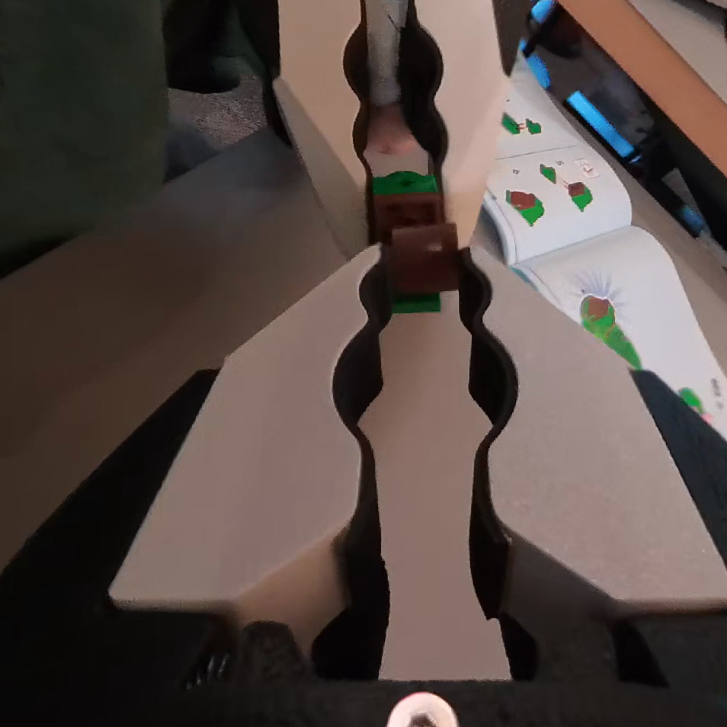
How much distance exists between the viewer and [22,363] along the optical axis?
0.714 feet

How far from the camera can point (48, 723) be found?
0.200 ft

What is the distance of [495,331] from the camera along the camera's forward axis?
102 mm

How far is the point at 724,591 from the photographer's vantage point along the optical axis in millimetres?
63

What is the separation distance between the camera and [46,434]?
21.3 centimetres

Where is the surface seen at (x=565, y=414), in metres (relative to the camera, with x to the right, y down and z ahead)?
(0.029, 0.007, 0.086)

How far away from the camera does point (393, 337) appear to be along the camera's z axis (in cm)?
28.1

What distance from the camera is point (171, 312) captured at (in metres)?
0.244

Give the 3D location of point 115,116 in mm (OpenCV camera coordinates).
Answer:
(-79, -81, 201)

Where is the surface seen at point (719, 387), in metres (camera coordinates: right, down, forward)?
(0.224, 0.014, 0.366)

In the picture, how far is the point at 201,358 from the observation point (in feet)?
0.796

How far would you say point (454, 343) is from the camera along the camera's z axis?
29.5 centimetres
